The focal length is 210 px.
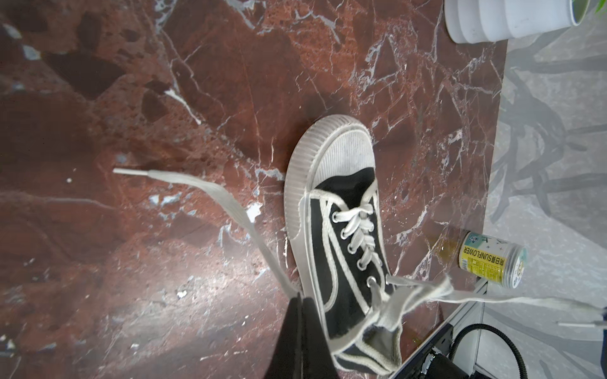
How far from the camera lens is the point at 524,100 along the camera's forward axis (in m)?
0.475

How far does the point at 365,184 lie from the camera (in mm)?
205

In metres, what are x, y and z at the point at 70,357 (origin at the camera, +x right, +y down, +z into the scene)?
(-0.148, 0.102, 0.136)

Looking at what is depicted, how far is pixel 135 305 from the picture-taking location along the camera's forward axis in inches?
5.93

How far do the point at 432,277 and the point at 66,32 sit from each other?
1.746ft

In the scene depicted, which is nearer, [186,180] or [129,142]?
[129,142]

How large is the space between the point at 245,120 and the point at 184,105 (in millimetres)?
43

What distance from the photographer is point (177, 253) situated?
0.526ft

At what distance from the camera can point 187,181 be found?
0.514ft

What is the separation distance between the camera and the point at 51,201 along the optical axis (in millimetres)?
121

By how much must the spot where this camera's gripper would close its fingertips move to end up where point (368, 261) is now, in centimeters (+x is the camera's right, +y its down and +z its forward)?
(5.8, 0.8, 8.9)

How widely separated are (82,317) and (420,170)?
38.8 centimetres

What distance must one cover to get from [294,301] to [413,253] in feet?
1.069

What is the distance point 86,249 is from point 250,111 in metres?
0.138

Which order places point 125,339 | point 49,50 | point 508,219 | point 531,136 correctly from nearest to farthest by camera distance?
point 49,50, point 125,339, point 531,136, point 508,219

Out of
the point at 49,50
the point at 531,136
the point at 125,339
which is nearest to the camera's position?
the point at 49,50

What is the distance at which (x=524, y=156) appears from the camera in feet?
1.610

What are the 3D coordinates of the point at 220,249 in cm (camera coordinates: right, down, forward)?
(-6.8, 4.7, 17.8)

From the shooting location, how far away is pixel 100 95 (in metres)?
0.125

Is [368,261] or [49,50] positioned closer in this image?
[49,50]

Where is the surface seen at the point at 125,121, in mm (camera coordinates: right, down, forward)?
(-110, -39, 133)

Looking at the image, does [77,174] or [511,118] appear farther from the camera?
[511,118]

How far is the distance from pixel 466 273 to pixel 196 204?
23.66 inches

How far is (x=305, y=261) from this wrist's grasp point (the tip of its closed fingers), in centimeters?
10.1

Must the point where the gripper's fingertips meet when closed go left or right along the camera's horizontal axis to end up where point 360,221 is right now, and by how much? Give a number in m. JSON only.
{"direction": "right", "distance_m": 0.053}

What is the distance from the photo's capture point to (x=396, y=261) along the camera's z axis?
1.075 feet

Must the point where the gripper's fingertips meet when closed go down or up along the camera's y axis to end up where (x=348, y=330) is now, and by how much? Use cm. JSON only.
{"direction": "down", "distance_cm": 6.2}
